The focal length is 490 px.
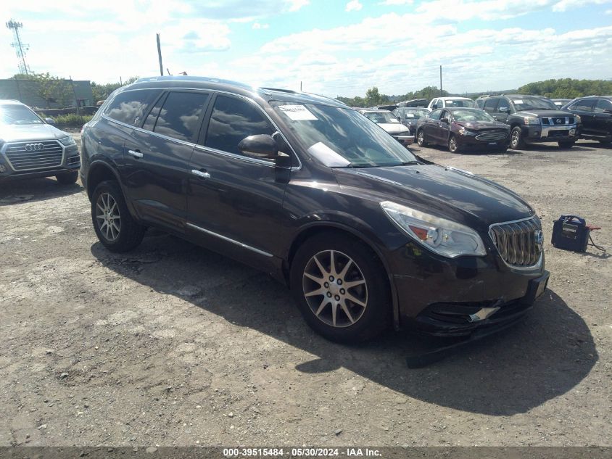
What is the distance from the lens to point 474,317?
3.21 m

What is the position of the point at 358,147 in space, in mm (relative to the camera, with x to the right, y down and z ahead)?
(458, -714, 4262)

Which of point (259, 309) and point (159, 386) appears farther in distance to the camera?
point (259, 309)

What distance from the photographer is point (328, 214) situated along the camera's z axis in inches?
137

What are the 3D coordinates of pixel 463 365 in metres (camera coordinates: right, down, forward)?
(1.08, 0.93, 3.36)

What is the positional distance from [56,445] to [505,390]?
262cm

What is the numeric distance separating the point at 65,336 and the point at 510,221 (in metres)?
3.41

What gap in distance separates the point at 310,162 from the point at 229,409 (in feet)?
6.18

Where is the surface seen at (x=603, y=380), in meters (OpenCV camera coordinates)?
(1.93, 0.98, 3.18)

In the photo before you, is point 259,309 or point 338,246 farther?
point 259,309

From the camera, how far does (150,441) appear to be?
2.61 m

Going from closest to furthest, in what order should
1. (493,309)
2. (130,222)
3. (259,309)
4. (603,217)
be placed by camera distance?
(493,309), (259,309), (130,222), (603,217)

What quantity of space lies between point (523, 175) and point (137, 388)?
10.7 m

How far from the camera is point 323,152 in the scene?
392 cm

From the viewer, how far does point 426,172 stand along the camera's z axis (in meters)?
4.04

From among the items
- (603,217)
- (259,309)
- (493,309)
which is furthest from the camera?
(603,217)

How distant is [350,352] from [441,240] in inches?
41.0

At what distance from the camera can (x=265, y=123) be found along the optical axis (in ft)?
13.5

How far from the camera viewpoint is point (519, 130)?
1702 cm

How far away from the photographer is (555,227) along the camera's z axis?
590cm

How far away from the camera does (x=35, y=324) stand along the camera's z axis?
3.96 meters

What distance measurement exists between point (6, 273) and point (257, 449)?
13.0ft

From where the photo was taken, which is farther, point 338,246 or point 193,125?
point 193,125
